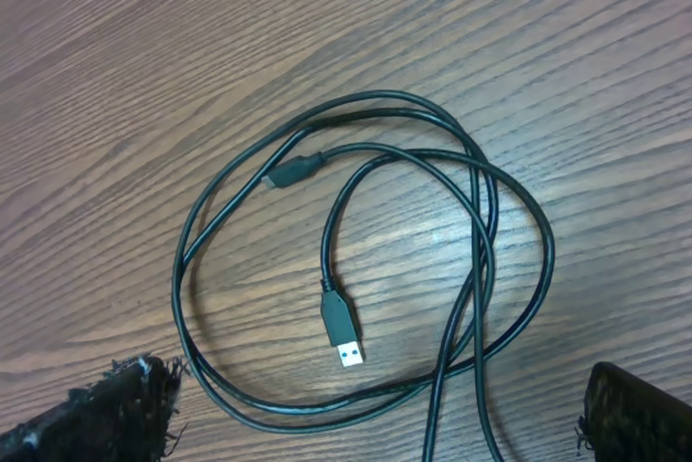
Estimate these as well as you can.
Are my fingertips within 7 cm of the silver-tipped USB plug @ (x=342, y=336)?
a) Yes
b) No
b) No
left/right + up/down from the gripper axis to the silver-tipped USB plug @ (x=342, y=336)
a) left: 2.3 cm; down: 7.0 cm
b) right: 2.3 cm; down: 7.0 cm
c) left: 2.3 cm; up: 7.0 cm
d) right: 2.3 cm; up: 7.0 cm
a) left: 2.3 cm; down: 7.0 cm
